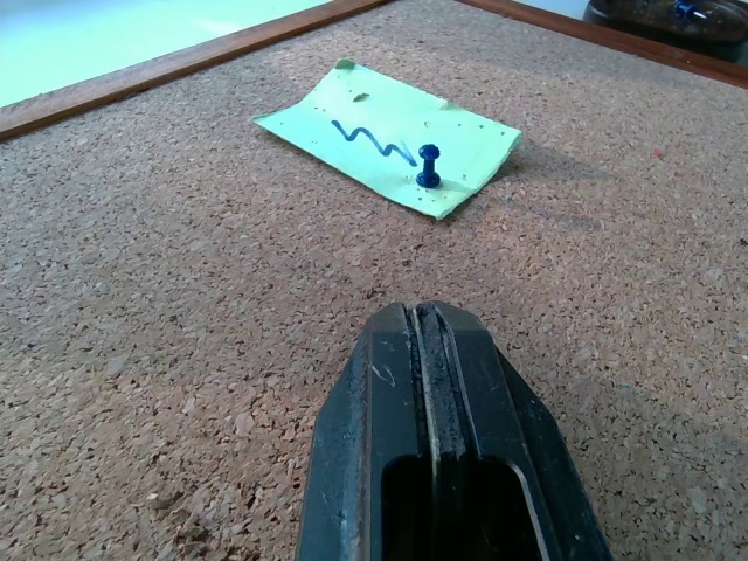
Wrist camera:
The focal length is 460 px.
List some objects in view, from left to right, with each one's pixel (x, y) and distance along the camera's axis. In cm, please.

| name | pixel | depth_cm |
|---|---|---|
| green sticky note | [368, 125] | 17.1 |
| blue push pin | [428, 178] | 14.7 |

